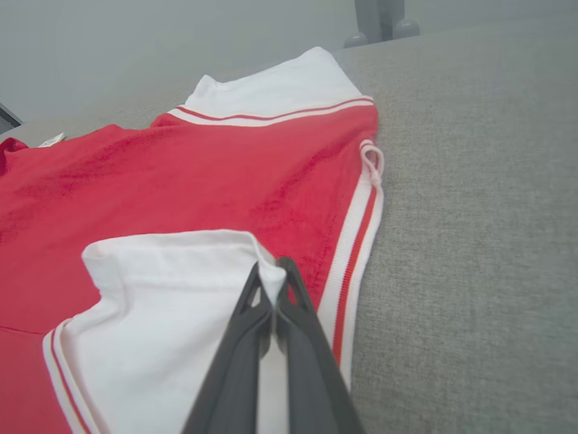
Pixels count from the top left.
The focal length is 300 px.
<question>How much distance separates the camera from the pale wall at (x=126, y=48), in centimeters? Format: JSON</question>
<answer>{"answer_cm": 59.8}</answer>
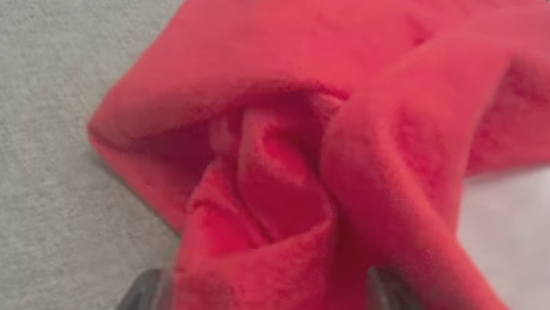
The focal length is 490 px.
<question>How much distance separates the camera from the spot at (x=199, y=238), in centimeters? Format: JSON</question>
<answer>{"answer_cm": 11.2}</answer>
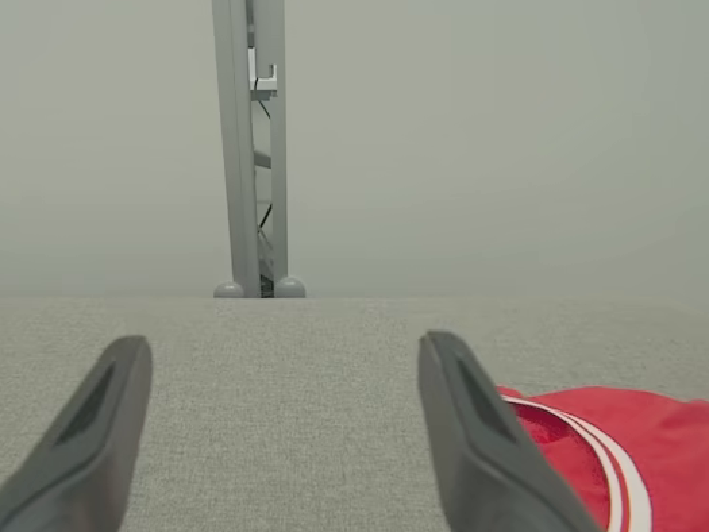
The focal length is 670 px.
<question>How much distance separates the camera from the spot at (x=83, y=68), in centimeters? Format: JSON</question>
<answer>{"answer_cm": 70.5}</answer>
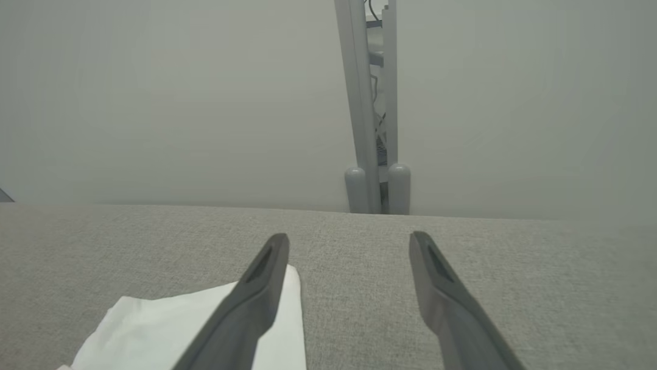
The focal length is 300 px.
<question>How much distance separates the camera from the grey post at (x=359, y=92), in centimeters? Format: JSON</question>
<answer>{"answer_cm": 44.3}</answer>
